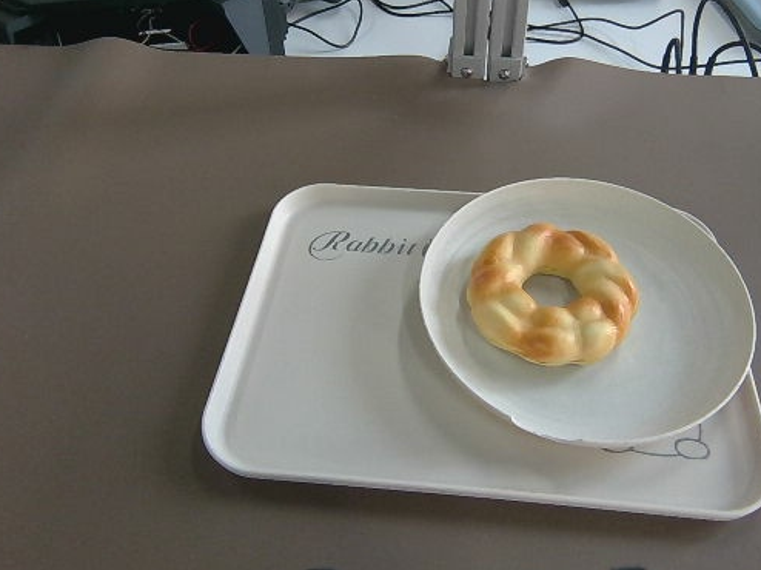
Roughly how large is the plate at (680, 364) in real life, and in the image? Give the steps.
Physical span ≈ 19.9 cm
Edge pixels: (420, 290), (756, 335)
Span in pixels = √((756 - 420)² + (335 - 290)²) = 339 px
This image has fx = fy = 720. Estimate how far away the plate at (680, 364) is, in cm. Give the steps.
Distance = focal length · physical span / span in pixels = 720 · 19.9 / 339 = 42.3 cm
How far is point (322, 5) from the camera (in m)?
0.94
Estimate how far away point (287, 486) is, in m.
0.38
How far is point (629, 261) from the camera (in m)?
0.48
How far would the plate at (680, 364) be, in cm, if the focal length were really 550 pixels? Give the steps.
Distance = focal length · physical span / span in pixels = 550 · 19.9 / 339 = 32.3 cm
